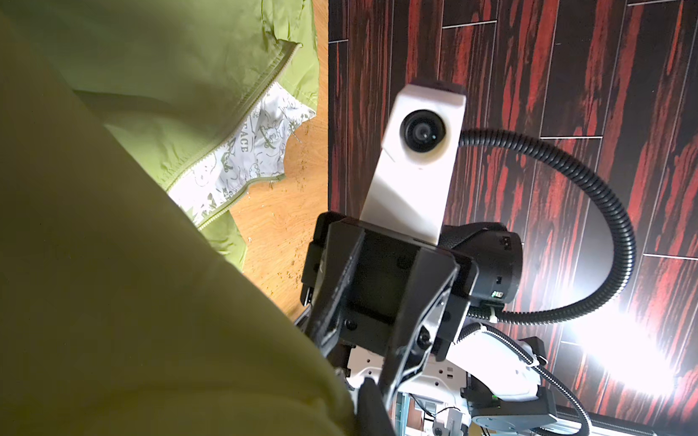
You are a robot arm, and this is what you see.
For this image, determine the depth of the spot at (200,62).
0.265 m.

The spot at (219,146) or the spot at (668,221), farther from camera?
The spot at (668,221).

From this vantage point, how far off is the spot at (556,238)?
0.677 m.

Guess how far the spot at (367,19) is from the lens.
0.709 m.

Depth to the spot at (309,6), please.
0.468 m.

